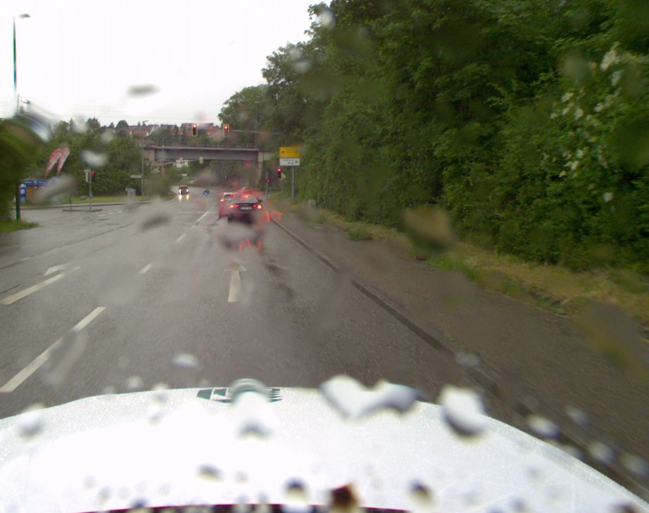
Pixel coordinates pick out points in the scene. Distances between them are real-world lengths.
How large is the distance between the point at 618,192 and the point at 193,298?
6.05m

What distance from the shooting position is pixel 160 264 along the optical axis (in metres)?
10.6

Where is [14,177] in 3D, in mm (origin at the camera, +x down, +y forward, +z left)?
(-3415, 20673, 13982)

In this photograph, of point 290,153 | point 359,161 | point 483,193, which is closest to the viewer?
point 483,193

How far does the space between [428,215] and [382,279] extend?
6.69m

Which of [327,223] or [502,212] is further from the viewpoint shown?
[327,223]

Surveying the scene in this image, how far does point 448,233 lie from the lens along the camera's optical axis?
529 inches

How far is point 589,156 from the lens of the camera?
26.5 feet

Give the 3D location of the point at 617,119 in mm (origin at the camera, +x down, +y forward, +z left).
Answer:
(-1906, 7718, -3920)

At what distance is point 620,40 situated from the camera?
8.60 metres

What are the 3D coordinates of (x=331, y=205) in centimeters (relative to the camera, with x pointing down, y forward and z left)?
(-270, 2747, -17)

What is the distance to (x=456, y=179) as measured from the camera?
1306 cm

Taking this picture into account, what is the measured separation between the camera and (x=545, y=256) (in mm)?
9546

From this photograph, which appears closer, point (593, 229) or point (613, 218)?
point (613, 218)

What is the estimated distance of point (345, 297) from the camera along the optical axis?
25.2ft

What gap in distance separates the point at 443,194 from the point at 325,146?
57.1 ft

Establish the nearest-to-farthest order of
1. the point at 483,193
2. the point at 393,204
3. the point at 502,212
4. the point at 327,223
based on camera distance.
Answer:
the point at 502,212 → the point at 483,193 → the point at 393,204 → the point at 327,223

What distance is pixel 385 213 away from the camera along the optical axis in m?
17.7

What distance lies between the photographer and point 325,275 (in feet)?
31.9

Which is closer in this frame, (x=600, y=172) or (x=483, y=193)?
(x=600, y=172)

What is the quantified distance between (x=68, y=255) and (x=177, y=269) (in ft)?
13.3

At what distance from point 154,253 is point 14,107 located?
1517 centimetres

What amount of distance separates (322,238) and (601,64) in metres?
9.39
